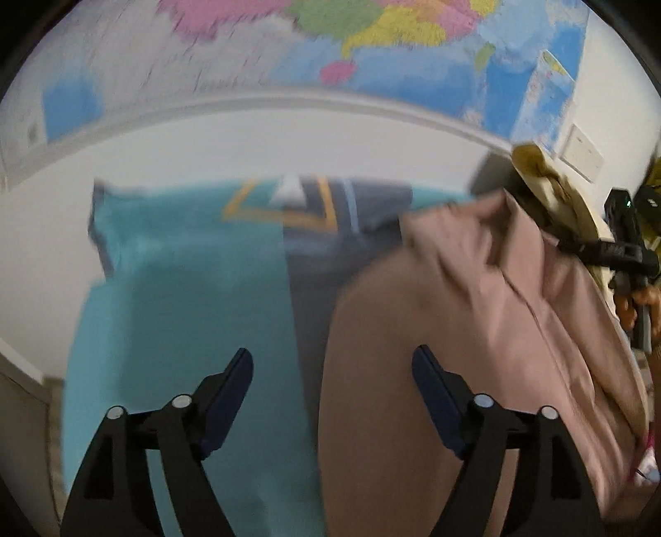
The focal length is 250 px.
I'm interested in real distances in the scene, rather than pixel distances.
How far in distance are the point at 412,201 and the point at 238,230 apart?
8.59 inches

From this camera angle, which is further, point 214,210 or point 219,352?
point 214,210

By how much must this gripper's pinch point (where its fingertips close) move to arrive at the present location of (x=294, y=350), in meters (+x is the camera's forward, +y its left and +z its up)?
(0.071, 0.028, -0.021)

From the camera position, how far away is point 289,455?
14.4cm

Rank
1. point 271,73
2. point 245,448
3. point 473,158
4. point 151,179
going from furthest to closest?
point 473,158
point 151,179
point 271,73
point 245,448

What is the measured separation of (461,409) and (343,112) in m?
0.258

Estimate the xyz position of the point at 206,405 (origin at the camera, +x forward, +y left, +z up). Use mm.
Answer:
(67, 39, -39)

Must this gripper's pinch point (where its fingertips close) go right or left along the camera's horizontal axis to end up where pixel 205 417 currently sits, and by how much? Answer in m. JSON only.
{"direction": "left", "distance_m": 0.038}

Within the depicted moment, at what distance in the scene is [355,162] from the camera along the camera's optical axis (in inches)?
10.30

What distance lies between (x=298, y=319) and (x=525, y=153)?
1.273 feet

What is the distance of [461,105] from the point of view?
21.3 cm

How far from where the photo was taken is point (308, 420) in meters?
0.164

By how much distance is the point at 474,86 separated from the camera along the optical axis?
19.2 centimetres

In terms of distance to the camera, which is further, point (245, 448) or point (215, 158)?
point (215, 158)

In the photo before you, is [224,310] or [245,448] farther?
[224,310]

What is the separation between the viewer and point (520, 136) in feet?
0.795

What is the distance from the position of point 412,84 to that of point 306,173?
0.154 m

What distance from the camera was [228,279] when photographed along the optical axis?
0.807 ft

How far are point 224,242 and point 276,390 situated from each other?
175 mm

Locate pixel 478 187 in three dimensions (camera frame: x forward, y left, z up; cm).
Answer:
(31.0, -21.6, 13.8)

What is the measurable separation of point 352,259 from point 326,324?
0.092 m

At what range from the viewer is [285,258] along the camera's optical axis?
276 millimetres

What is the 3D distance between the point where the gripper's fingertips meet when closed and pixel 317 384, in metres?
0.071

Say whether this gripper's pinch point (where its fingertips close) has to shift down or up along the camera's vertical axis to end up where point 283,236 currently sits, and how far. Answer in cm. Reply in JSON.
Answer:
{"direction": "up", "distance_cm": 8.7}

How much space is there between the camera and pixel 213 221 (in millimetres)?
258

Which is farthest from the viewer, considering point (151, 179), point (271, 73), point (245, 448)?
point (151, 179)

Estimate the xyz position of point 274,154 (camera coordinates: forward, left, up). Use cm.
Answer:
(23.7, 5.8, 13.2)
